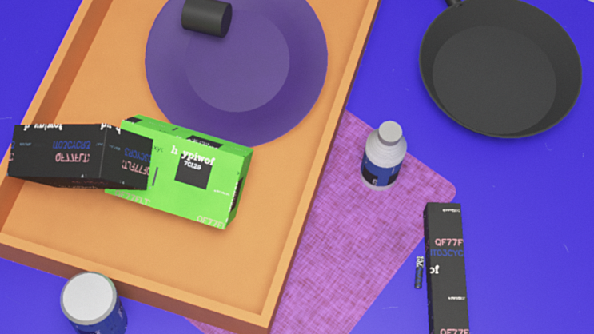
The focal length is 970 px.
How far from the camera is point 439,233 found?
1.29 m

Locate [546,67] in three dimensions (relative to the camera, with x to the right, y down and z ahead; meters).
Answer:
(0.375, -0.150, 1.446)

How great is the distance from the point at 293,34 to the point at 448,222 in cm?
35.2

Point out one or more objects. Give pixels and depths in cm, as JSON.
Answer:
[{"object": "box", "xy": [446, 280], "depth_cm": 126.3}, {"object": "can", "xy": [94, 309], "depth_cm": 114.4}, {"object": "cylinder", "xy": [206, 16], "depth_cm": 134.7}]

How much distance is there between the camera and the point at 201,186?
125.3 centimetres

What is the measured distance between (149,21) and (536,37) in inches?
23.05

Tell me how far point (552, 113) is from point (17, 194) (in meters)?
0.77

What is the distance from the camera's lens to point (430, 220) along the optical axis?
1.30 meters

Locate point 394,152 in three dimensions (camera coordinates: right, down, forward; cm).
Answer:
(12.8, -1.9, 126.1)

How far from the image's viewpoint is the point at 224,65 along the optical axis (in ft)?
4.58

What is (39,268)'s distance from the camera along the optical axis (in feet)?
4.19

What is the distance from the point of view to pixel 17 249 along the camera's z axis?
122.7cm

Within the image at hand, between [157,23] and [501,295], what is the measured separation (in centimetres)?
61.7

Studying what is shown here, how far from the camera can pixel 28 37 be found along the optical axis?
4.710 feet

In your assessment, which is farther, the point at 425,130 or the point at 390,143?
the point at 425,130

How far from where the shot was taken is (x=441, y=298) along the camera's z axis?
1.25 m

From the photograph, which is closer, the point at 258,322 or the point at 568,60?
the point at 258,322

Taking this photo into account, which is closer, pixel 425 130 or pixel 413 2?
pixel 425 130
